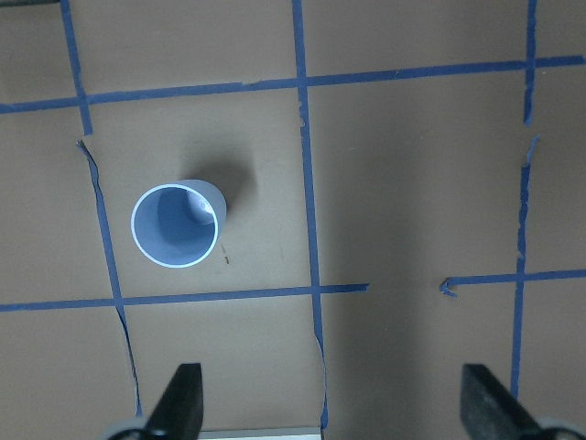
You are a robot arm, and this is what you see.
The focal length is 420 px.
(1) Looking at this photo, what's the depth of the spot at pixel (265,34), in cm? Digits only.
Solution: 45
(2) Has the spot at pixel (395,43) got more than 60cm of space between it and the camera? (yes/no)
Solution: No.
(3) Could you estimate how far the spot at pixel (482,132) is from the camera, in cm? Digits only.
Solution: 46
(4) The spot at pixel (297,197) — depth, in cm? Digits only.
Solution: 49
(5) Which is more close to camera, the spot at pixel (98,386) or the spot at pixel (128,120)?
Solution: spot at pixel (128,120)
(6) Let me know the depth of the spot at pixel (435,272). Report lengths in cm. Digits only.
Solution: 50
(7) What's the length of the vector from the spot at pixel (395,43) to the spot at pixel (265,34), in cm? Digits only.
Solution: 14
